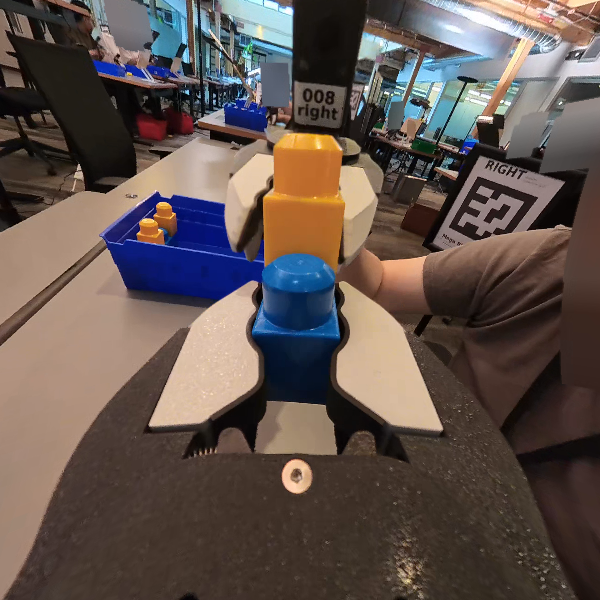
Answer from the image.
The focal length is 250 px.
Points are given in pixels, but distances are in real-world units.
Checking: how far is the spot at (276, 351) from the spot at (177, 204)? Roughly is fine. 0.55 m
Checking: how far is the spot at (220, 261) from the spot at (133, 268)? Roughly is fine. 0.14 m
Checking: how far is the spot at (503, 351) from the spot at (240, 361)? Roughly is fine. 0.40 m
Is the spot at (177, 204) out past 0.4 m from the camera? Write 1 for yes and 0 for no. 1
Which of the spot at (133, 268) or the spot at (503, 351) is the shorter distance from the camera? The spot at (503, 351)
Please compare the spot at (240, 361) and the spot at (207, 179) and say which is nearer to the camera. The spot at (240, 361)
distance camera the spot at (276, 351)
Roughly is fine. 0.09 m
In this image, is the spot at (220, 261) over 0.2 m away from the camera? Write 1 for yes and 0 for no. 1
